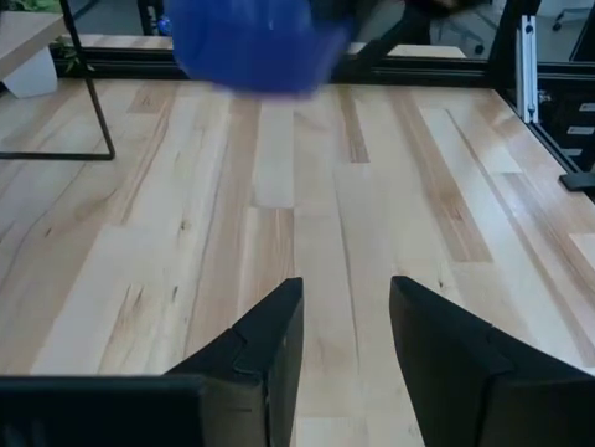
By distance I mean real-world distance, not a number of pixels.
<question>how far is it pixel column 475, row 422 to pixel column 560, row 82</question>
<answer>71.9 centimetres</answer>
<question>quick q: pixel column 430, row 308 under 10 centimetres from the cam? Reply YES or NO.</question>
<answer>YES</answer>
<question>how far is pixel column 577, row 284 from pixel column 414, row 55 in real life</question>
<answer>48.7 centimetres</answer>
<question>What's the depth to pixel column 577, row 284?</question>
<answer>33.0 centimetres</answer>
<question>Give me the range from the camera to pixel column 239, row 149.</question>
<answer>47.7 centimetres</answer>
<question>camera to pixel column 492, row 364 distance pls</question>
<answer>6.0 centimetres</answer>
